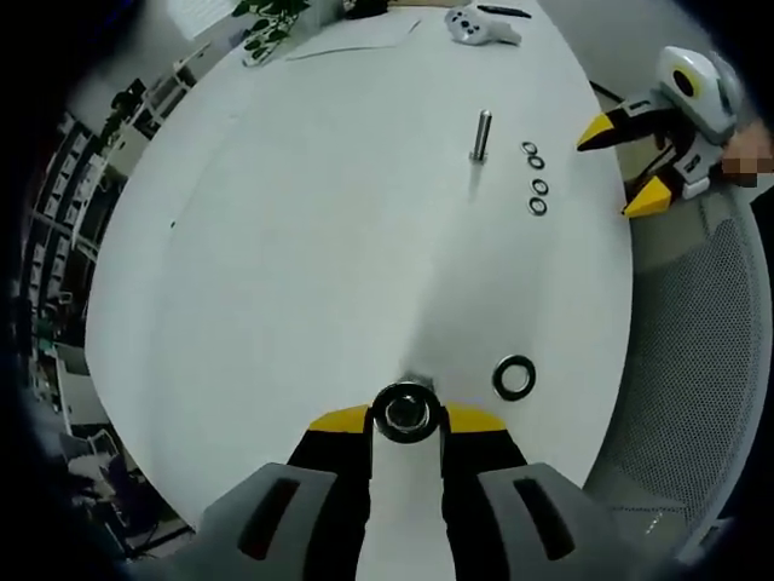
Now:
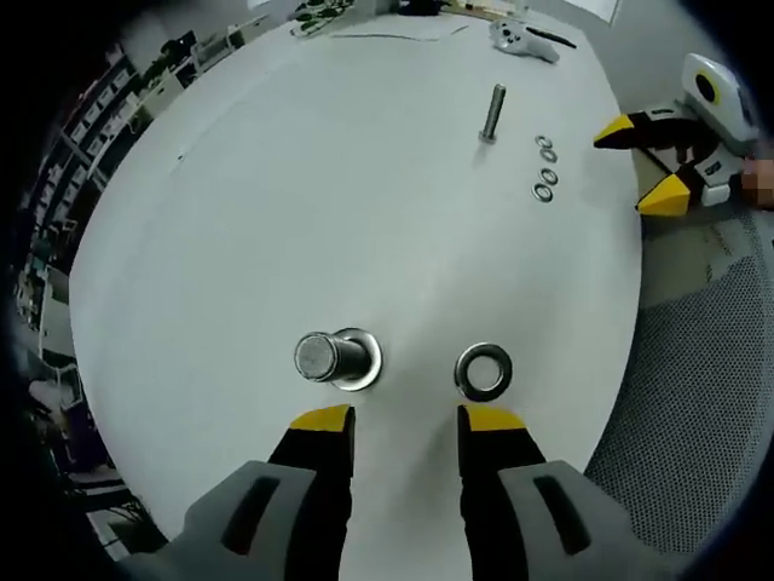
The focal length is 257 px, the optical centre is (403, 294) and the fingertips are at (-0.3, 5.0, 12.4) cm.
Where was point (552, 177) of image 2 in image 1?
[542, 187]
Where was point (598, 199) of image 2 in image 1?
[586, 195]
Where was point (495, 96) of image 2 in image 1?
[482, 122]
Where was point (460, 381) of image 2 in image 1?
[495, 385]
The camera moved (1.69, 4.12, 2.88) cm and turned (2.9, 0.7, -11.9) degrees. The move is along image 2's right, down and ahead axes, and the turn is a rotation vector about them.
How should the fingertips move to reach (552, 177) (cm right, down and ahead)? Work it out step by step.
Same point in image 1: (542, 187)
Lens distortion: too large to triangulate
Estimated depth: about 18.6 cm
Right of the camera: about 13.5 cm
Down from the camera: about -10.5 cm
From the fingertips = (right, down, depth) - fingertips = (13.5, -10.5, 18.6) - (-0.3, 5.0, 12.4) = (13.8, -15.5, 6.2) cm
Between the fingers? no
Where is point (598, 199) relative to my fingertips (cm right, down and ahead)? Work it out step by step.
Same point in image 1: (586, 195)
Lens distortion: too large to triangulate
Estimated depth: about 18.0 cm
Right of the camera: about 18.6 cm
Down from the camera: about -9.1 cm
From the fingertips = (right, down, depth) - fingertips = (18.6, -9.1, 18.0) - (-0.3, 5.0, 12.4) = (18.9, -14.1, 5.6) cm
Between the fingers? no
